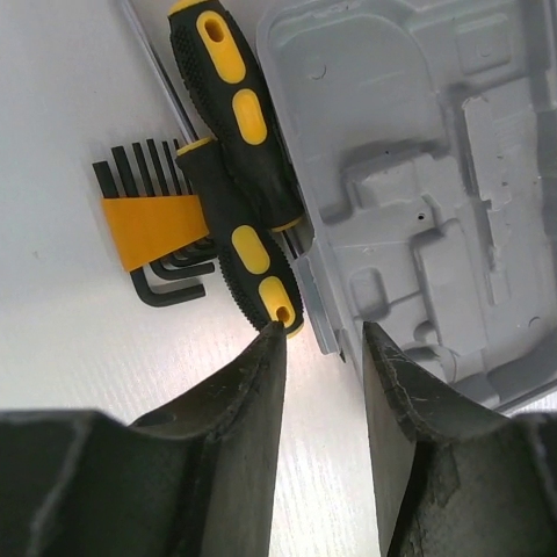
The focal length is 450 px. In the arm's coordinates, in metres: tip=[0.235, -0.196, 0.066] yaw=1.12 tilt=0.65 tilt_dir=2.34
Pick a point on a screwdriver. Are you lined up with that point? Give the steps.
Screwdriver: at (218, 69)
Spot straight below the gripper: (301, 302)
Gap right in the picture ≈ -0.027 m
Gap up in the picture ≈ 0.086 m
Picture right, in the arm's axes = (cos(yaw), sin(yaw)) = (cos(1.12), sin(1.12)) = (0.436, 0.900)
Picture up, in the arm's axes = (-sin(yaw), cos(yaw)) = (-0.900, 0.436)
Move = gap right * picture right + gap up * picture up = -0.027 * (0.436, 0.900) + 0.086 * (-0.900, 0.436) = (-0.089, 0.013) m
New position = tip + move = (0.235, -0.196) + (-0.089, 0.013) = (0.146, -0.183) m
Distance to move = sqrt((-0.089)^2 + 0.013^2) = 0.090 m
Lined up (within 0.02 m)? 0.090 >= 0.02, so no
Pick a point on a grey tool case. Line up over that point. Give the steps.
Grey tool case: at (482, 145)
Spot straight below the gripper: (301, 302)
Gap right in the picture ≈ 0.084 m
Gap up in the picture ≈ 0.062 m
Picture right, in the arm's axes = (cos(yaw), sin(yaw)) = (cos(1.12), sin(1.12)) = (0.436, 0.900)
Picture up, in the arm's axes = (-sin(yaw), cos(yaw)) = (-0.900, 0.436)
Move = gap right * picture right + gap up * picture up = 0.084 * (0.436, 0.900) + 0.062 * (-0.900, 0.436) = (-0.019, 0.103) m
New position = tip + move = (0.235, -0.196) + (-0.019, 0.103) = (0.216, -0.093) m
Distance to move = sqrt((-0.019)^2 + 0.103^2) = 0.105 m
Already lined up (within 0.02 m)? 0.105 >= 0.02, so no
